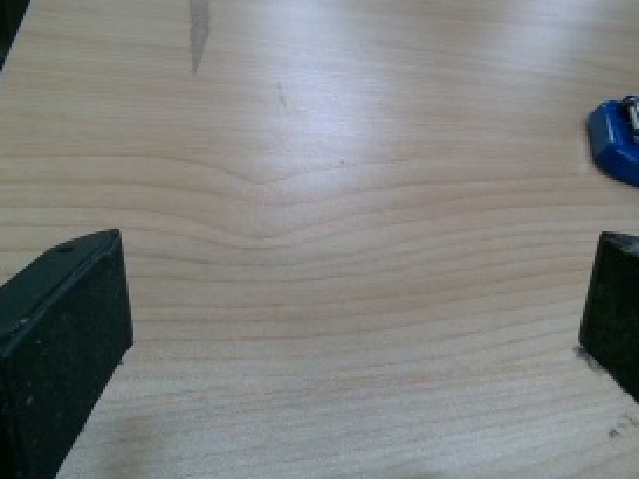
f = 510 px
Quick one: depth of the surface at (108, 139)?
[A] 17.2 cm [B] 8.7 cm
A
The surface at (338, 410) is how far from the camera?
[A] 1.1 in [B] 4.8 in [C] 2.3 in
B
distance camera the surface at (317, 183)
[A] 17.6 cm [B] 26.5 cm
A
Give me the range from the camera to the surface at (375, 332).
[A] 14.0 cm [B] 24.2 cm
A
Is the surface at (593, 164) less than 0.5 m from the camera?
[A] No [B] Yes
B
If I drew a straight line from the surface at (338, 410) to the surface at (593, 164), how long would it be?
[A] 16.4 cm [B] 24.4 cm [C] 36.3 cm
A
